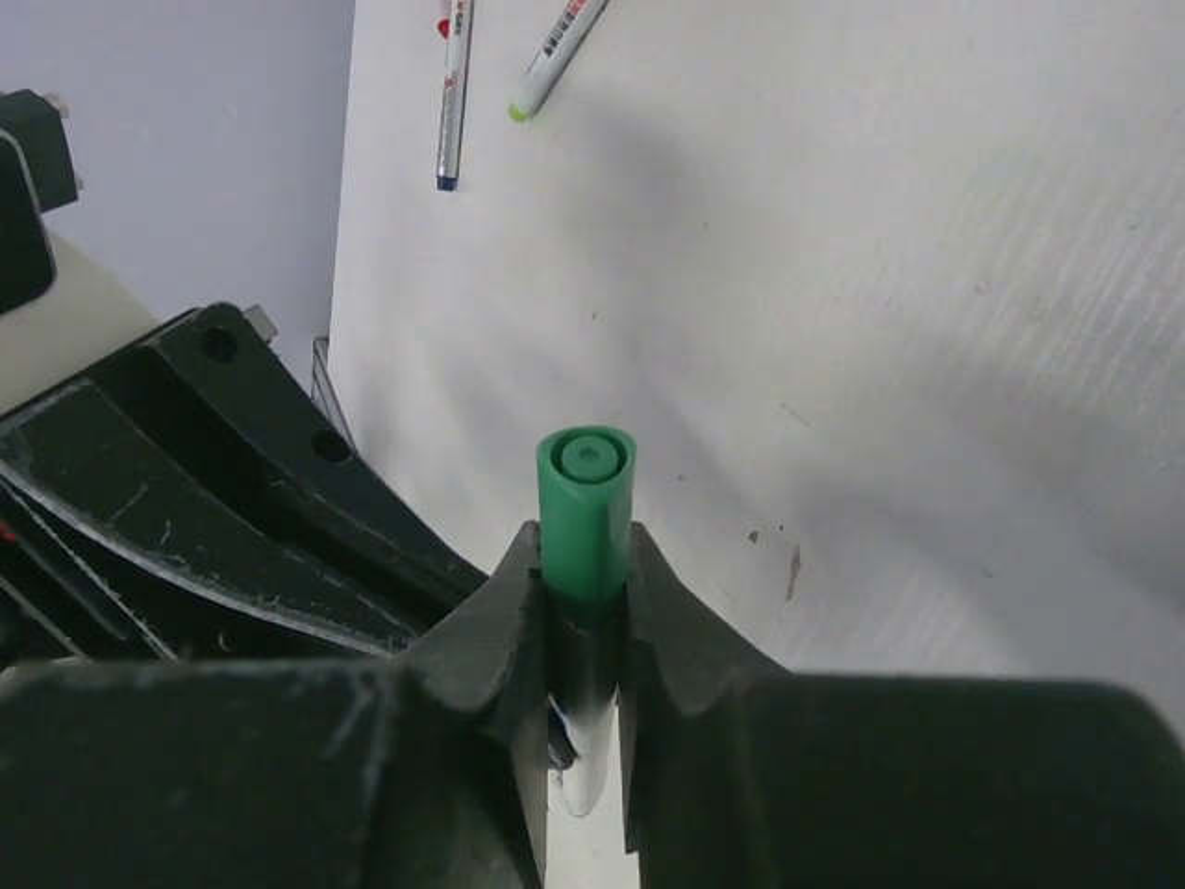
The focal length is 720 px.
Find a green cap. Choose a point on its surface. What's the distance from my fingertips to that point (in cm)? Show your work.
Where the fingertips would meet: at (588, 535), depth ≈ 14.9 cm
Green cap: at (586, 463), depth ≈ 8.7 cm
Forward = object depth - fingertip depth = 8.7 - 14.9 = -6.2 cm
Right of the fingertips ≈ 0.0 cm
Down from the fingertips ≈ -1.6 cm
Distance = √(forward² + right² + down²) = √((-6.2)² + 0.0² + (-1.6)²) = 6.4 cm
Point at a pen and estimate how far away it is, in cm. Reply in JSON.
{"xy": [574, 26], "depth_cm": 25.8}
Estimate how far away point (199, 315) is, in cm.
15.5
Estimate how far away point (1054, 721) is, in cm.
3.3
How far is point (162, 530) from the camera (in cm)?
13.7
